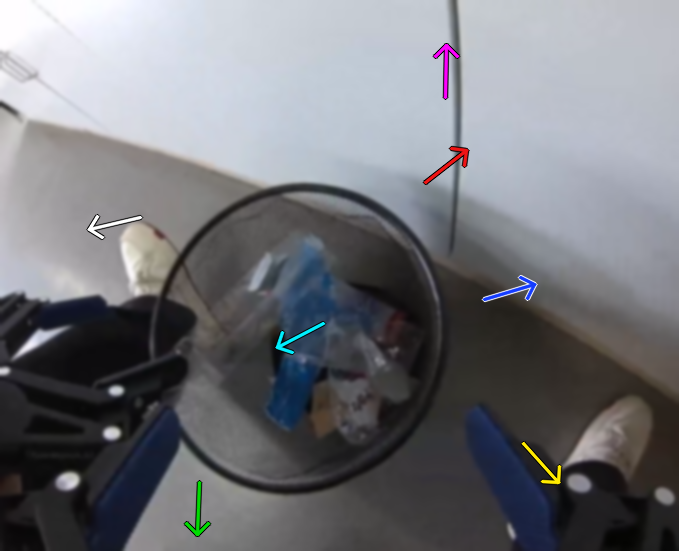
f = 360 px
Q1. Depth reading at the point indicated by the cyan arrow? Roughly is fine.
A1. Depth: 18 in.

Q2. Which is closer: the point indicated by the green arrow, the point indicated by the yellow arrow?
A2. The point indicated by the yellow arrow, it seems.

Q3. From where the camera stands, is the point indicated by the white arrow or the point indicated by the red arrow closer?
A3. The point indicated by the red arrow is closest.

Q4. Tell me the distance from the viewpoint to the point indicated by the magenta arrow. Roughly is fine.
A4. About 6 in from the camera.

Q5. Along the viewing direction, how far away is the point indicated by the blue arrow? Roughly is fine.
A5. 14 in or so.

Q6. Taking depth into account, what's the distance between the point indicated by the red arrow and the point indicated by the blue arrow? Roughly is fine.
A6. I'd say 8 in.

